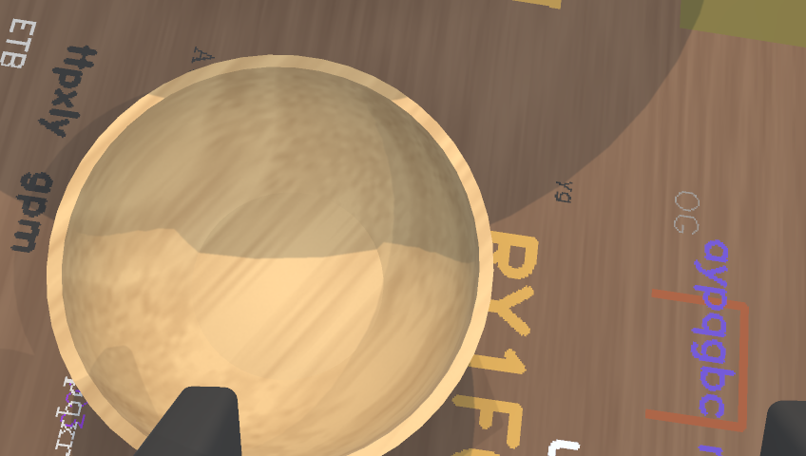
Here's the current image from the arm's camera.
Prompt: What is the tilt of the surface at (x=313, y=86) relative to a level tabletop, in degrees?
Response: 82 degrees

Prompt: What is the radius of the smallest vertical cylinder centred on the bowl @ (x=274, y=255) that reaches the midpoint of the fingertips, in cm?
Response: 6 cm

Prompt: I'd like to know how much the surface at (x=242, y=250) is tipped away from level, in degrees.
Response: 0 degrees

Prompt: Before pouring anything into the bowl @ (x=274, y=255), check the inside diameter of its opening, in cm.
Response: 9 cm

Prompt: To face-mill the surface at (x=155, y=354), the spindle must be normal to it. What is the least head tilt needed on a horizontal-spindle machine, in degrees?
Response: 46 degrees

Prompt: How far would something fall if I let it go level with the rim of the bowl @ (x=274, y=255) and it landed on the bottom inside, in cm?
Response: 3 cm

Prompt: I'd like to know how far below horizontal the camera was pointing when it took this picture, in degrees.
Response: 75 degrees

